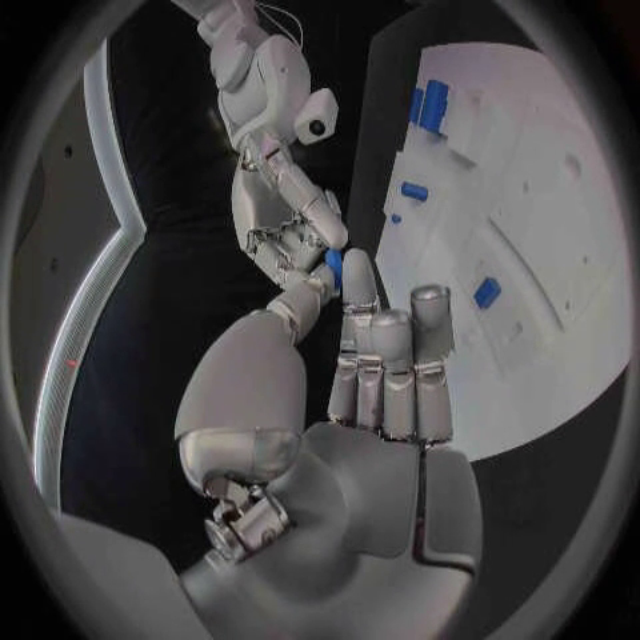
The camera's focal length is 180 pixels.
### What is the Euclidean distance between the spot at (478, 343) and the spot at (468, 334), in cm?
1.6 cm.

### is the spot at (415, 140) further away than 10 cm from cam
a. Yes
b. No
a.

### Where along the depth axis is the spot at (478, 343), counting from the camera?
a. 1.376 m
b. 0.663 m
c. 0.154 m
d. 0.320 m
c.

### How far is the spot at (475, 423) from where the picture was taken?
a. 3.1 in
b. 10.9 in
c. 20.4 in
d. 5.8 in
d.

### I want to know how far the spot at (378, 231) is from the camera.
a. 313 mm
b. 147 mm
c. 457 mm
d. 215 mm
c.

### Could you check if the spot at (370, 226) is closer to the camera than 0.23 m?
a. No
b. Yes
a.

